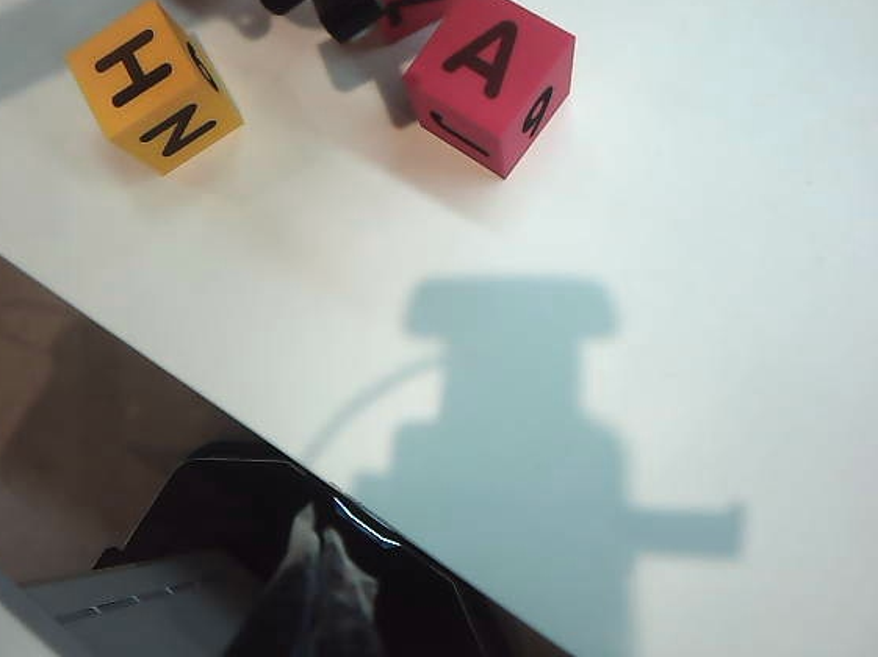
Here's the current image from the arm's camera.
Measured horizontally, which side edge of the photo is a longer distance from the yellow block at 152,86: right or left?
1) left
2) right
2
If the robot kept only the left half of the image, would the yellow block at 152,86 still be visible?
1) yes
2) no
1
